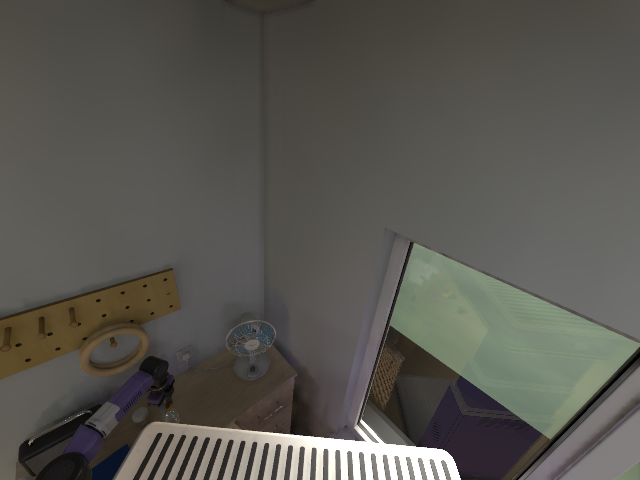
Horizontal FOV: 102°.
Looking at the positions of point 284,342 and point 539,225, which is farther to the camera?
point 284,342

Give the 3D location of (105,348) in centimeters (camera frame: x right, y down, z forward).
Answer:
(-95.9, 48.5, 115.1)

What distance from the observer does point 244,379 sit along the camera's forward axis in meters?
1.475

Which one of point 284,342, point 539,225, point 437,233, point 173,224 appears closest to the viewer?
point 539,225

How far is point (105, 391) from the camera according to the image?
1231 millimetres

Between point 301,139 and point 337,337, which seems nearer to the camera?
point 301,139

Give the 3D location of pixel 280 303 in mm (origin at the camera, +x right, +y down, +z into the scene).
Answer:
(-241, 388, 1573)

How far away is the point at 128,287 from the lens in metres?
1.085

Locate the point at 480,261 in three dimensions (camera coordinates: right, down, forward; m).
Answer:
(0.424, 0.057, 0.680)

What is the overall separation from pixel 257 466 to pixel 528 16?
1088 millimetres

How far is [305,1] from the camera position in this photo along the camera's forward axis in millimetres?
870

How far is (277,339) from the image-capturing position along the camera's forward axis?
1.735 meters

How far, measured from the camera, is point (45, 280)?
0.915 meters

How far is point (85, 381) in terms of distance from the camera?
1149 millimetres

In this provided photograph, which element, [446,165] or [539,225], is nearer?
[539,225]

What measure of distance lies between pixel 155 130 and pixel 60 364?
1026mm

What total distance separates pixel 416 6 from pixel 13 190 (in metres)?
1.252

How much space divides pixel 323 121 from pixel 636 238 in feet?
2.839

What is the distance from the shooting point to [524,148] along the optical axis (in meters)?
0.558

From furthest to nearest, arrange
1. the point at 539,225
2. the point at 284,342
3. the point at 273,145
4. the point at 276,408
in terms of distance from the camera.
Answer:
the point at 284,342 → the point at 276,408 → the point at 273,145 → the point at 539,225

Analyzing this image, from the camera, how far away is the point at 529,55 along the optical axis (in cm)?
51.6

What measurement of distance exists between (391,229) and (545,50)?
0.527 metres

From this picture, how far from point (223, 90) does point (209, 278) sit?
2.951 feet
